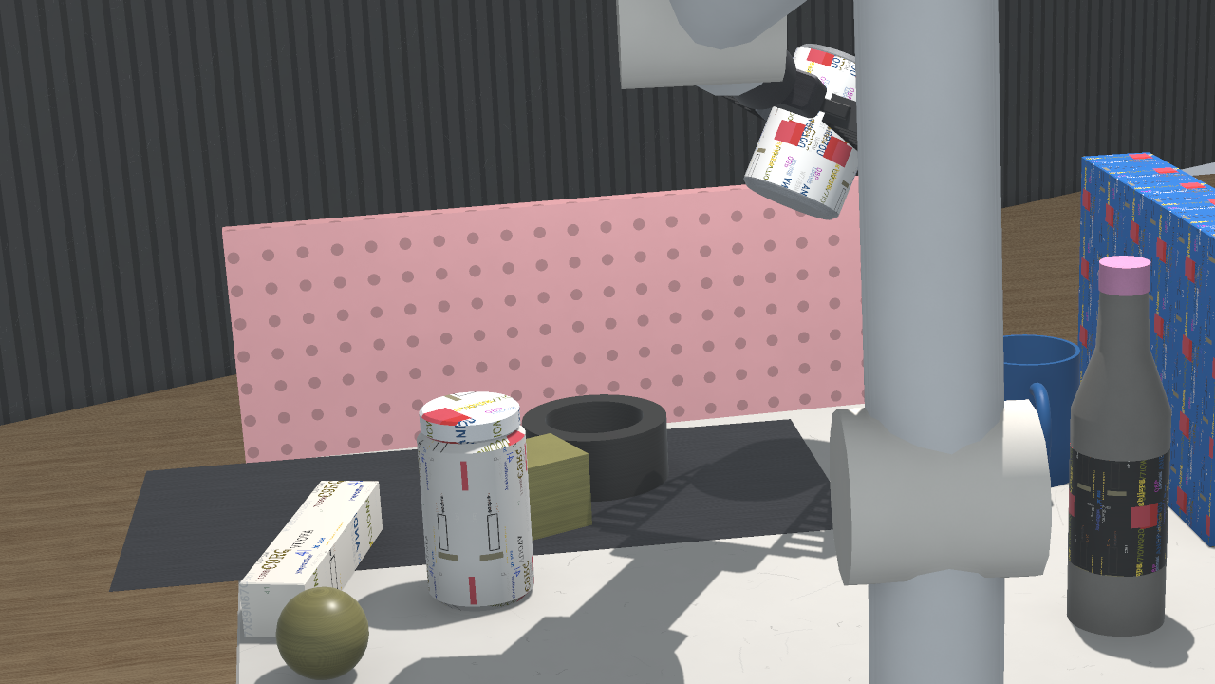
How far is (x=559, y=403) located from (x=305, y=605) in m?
0.410

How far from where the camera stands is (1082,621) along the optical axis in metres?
1.264

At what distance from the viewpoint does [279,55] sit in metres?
4.695

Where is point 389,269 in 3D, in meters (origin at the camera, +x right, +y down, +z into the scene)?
(-0.210, -0.070, 1.958)

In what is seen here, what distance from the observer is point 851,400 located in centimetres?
207.4

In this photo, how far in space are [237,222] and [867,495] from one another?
390.8cm

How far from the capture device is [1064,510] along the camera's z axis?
4.778 ft

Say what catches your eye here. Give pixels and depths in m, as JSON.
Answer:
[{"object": "jar", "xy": [476, 501], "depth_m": 1.307}]

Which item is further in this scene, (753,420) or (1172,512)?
(753,420)

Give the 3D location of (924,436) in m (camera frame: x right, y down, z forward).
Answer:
(0.151, 0.045, 0.967)

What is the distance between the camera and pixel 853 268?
2035 mm

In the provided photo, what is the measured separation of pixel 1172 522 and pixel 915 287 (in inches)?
21.80

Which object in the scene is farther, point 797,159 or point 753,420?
point 753,420

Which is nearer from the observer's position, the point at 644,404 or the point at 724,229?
the point at 644,404

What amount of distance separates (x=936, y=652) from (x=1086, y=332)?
2.224ft

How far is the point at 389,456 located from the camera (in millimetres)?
1635

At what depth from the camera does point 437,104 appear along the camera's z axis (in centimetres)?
494.9

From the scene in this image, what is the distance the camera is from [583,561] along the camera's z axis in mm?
1407
